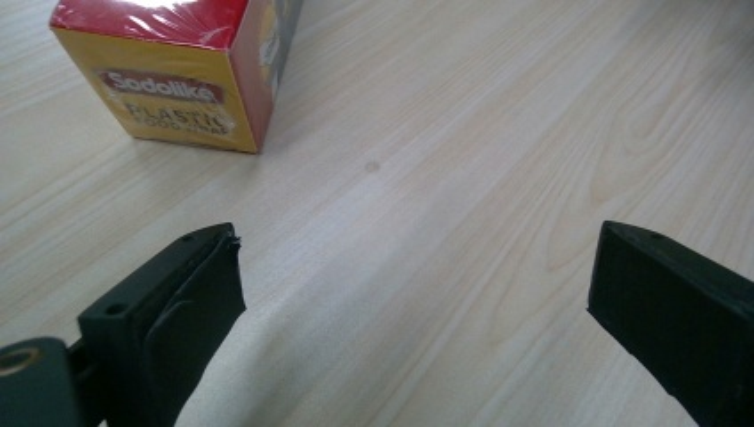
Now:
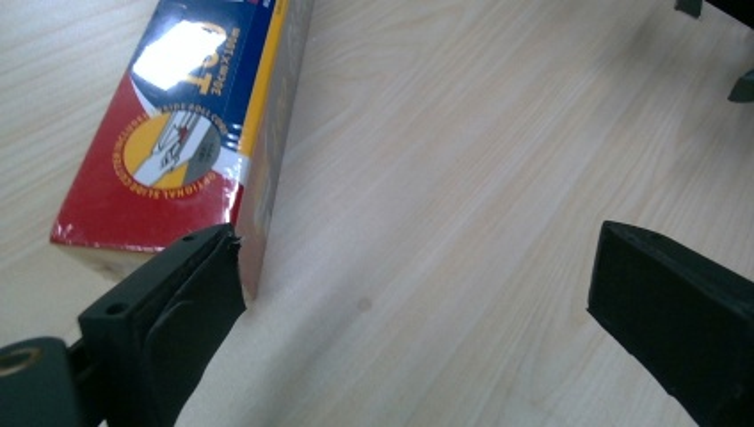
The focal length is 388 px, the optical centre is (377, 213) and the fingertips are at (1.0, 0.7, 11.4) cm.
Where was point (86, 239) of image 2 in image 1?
[86, 25]
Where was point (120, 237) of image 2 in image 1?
[119, 23]
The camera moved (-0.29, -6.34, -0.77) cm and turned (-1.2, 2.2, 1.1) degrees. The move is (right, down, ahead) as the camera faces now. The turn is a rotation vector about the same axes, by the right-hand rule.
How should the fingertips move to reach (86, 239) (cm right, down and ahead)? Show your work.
Same point in image 1: (86, 25)
Lens distortion: small
With the camera's turn undone = (86, 25) rotated by (1.2, -2.2, -1.1) degrees = (55, 15)
Shift in y = 15 - 239 = -224 px
Pixels from centre = 15 - 213 = -198 px
Depth = (focal length · move down - pixels from centre · move ahead) / shift = (388 · (-6.34) - (-198) · (-0.77)) / (-224) = (-2459.92 - 152.46) / (-224) = -2612.38 / (-224) = 11.7 cm
Right of the camera = (x - centre x) · depth / focal length = (86 - 377) · 11.7 / 388 = -8.8 cm
Down from the camera = (y - centre y) · depth / focal length = (239 - 213) · 11.7 / 388 = 0.8 cm
Offset = (right, down, depth) - fingertips = (-8.8, 0.8, 11.7) - (1.0, 0.7, 11.4) = (-9.8, 0.1, 0.3) cm
Between the fingers? no
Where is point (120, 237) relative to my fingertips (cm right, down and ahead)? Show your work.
Same point in image 1: (119, 23)
Lens distortion: small
With the camera's turn undone = (119, 23) rotated by (1.2, -2.2, -1.1) degrees = (90, 13)
Shift in y = 13 - 237 = -224 px
Pixels from centre = 13 - 213 = -200 px
Depth = (focal length · move down - pixels from centre · move ahead) / shift = (388 · (-6.34) - (-200) · (-0.77)) / (-224) = (-2459.92 - 154) / (-224) = -2613.92 / (-224) = 11.7 cm
Right of the camera ≈ -7.9 cm
Down from the camera ≈ 0.7 cm
Offset = (right, down, depth) - fingertips = (-7.9, 0.7, 11.7) - (1.0, 0.7, 11.4) = (-8.9, 0.0, 0.3) cm
Between the fingers? no
